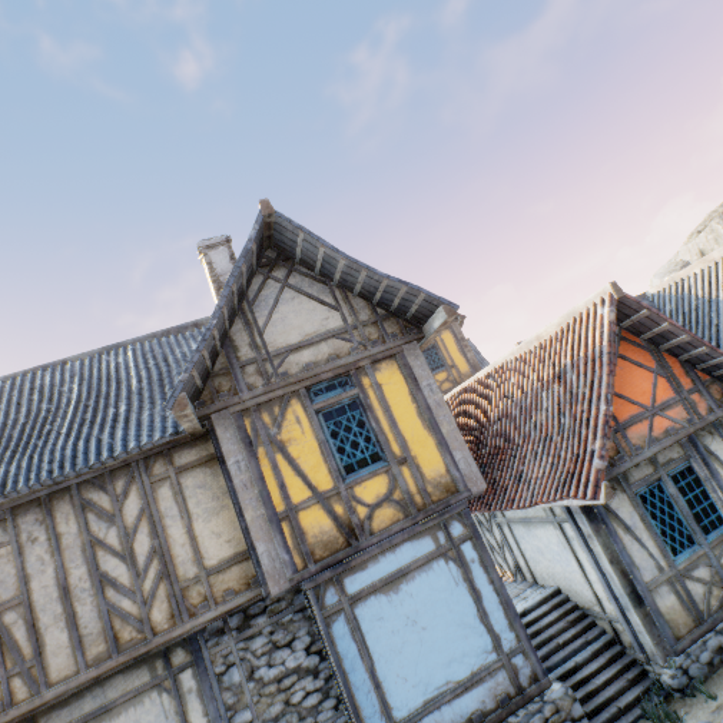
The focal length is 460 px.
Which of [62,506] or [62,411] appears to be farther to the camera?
[62,411]

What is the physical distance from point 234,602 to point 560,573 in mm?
6380

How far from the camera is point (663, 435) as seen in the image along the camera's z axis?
854cm

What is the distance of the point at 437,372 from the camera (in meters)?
21.8

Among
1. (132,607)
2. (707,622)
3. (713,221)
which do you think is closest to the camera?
(132,607)

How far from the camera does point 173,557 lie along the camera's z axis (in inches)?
306

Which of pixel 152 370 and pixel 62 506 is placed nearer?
pixel 62 506

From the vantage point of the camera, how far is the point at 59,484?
7.71m

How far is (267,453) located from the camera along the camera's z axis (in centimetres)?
776

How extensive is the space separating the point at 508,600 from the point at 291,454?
430cm

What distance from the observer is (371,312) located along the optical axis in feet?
29.4

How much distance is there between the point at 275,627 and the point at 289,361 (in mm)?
4696

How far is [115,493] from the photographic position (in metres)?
7.86

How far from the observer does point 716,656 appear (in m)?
7.77

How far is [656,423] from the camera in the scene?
860 centimetres

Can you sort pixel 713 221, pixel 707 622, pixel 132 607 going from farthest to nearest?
pixel 713 221 > pixel 707 622 > pixel 132 607

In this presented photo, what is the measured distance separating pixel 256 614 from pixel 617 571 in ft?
20.7

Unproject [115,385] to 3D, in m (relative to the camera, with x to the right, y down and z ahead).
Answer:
(-5.10, 0.49, 9.47)

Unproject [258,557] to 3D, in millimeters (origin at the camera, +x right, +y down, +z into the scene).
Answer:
(-1672, 3153, 7520)

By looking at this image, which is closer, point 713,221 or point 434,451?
point 434,451

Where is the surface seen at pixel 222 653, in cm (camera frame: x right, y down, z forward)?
(-237, 495, 800)

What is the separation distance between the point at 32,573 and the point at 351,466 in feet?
17.3

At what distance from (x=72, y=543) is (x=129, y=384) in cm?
316
